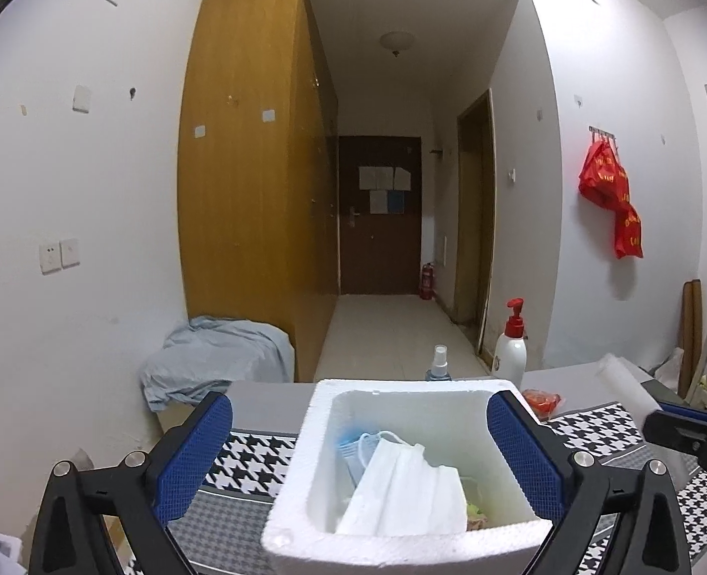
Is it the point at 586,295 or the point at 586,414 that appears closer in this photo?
the point at 586,414

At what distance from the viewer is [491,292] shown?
2.08 metres

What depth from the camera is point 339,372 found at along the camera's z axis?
2.09 m

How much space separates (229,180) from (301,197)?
0.45 meters

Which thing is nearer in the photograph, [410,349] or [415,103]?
[410,349]

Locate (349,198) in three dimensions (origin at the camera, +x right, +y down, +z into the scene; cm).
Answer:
(-4.6, -113.3, 379.9)

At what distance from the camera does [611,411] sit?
377mm

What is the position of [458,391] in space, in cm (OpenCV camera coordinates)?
(9.0, 8.9, 24.5)

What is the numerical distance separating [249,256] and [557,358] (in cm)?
166.1

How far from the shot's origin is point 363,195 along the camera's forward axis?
12.413 feet

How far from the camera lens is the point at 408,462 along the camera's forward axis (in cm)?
22.6

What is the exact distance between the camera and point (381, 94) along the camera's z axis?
336.9cm

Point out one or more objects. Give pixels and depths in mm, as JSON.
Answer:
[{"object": "masks", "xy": [406, 495], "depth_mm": 199}, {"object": "foam box", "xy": [406, 545], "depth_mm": 106}]

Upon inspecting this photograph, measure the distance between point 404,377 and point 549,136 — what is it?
5.659ft

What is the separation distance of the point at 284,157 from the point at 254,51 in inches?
25.10

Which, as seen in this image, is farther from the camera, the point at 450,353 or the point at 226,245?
the point at 450,353

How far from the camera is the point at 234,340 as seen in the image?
128.5cm

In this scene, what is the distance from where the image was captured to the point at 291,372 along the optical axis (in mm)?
1412
